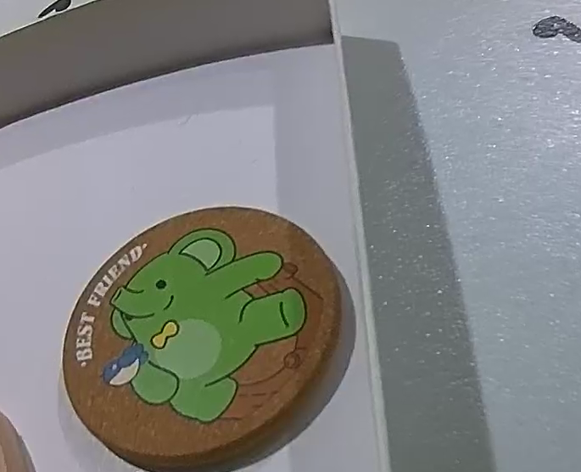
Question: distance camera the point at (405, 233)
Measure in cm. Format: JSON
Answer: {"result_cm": 21.9}

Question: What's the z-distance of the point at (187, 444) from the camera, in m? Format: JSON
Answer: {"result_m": 0.175}

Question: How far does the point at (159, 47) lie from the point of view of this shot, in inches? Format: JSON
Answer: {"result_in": 12.5}

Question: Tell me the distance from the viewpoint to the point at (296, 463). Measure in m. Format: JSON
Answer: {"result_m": 0.172}

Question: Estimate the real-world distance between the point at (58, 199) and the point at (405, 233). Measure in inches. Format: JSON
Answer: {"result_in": 6.2}

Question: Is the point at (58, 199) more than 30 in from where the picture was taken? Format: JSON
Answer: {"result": false}

